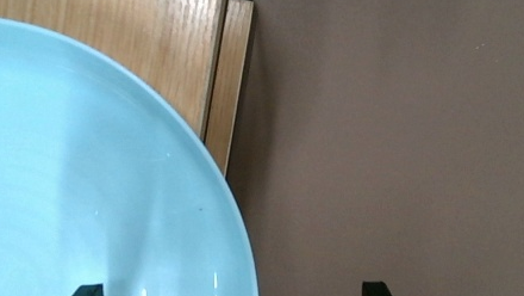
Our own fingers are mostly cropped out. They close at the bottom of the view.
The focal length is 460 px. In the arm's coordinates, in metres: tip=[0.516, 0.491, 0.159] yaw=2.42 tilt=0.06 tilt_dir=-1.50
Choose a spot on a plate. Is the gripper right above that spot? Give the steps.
Plate: pixel (42, 176)
Where the gripper would land: (233, 292)
Gap right in the image ~ -0.059 m
Gap up in the image ~ 0.045 m
Image right, in the arm's axes = (cos(yaw), sin(yaw)) = (cos(2.42), sin(2.42)) = (-0.751, 0.661)
Image up, in the arm's axes = (-sin(yaw), cos(yaw)) = (-0.661, -0.751)
Move = gap right * image right + gap up * image up = -0.059 * (-0.751, 0.661) + 0.045 * (-0.661, -0.751) = (0.015, -0.073) m
Target = tip + move = (0.516, 0.491) + (0.015, -0.073) = (0.531, 0.418) m
Length of the move = sqrt(0.015**2 + (-0.073)**2) = 0.075 m
Lined up (within 0.02 m)? 0.075 >= 0.02, so no
